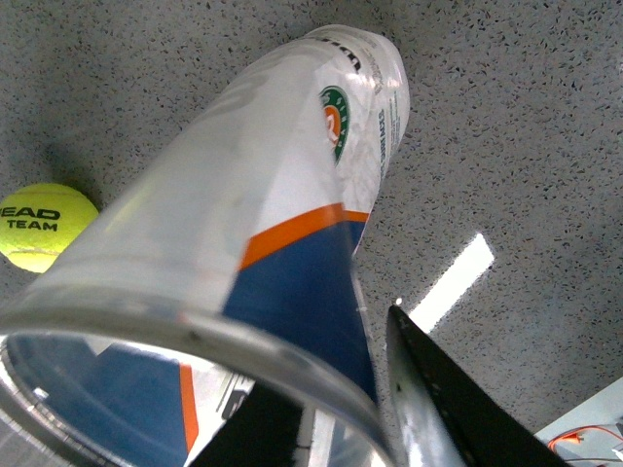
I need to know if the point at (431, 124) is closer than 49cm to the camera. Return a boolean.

True

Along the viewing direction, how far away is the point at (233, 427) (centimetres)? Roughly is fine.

Looks like 6cm.

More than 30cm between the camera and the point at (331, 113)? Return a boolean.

False

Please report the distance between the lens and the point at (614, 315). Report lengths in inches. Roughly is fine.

I'd estimate 11in.

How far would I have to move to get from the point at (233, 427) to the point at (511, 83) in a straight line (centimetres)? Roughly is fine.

Best guess: 23cm.

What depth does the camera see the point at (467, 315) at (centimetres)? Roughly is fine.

It's about 30cm away.

